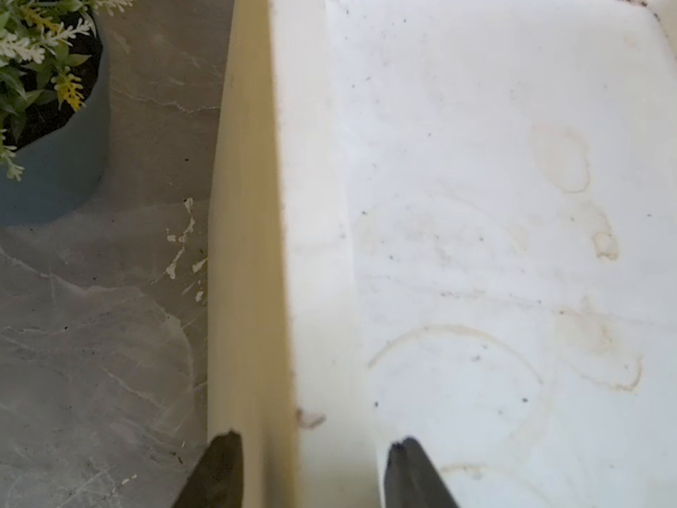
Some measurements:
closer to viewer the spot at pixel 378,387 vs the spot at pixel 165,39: the spot at pixel 378,387
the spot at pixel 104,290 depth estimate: 33.8 cm
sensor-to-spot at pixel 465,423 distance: 12.8 cm
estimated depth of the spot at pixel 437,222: 14.1 cm
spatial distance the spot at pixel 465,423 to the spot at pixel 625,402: 5.1 cm
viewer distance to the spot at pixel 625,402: 14.5 cm
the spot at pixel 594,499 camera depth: 13.4 cm
